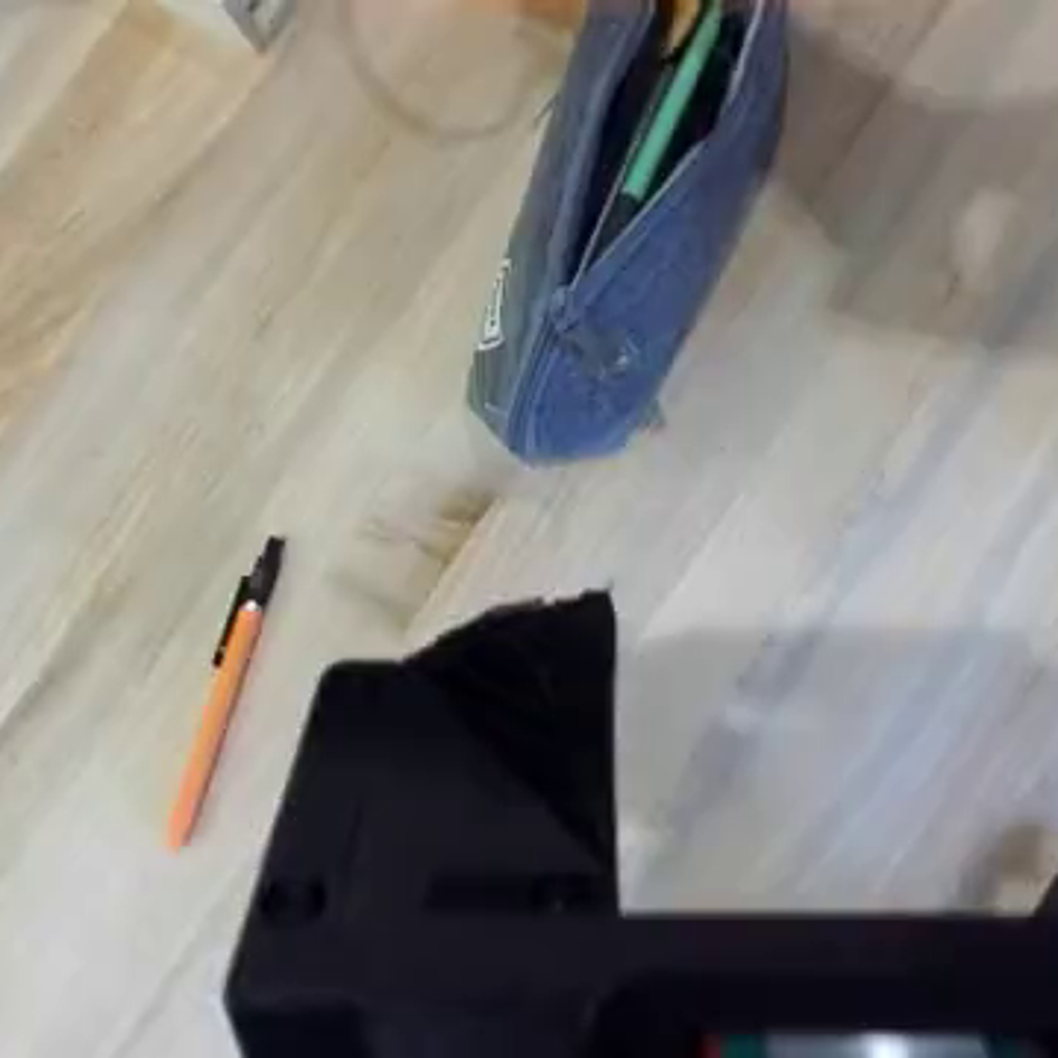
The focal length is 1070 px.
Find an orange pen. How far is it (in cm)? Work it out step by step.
Position in the image: (221, 692)
Edges: (171, 844), (274, 535)
Apparent span = sqrt((274 - 171)^2 + (844 - 535)^2) = 326 px
Actual span: about 14.5 cm
Depth = focal length * actual span / apparent span = 1070 * 14.5 / 326 = 47.6 cm
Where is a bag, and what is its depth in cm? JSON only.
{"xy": [633, 239], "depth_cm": 41.0}
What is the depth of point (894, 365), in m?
0.476
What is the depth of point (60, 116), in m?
0.549
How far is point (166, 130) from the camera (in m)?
0.540
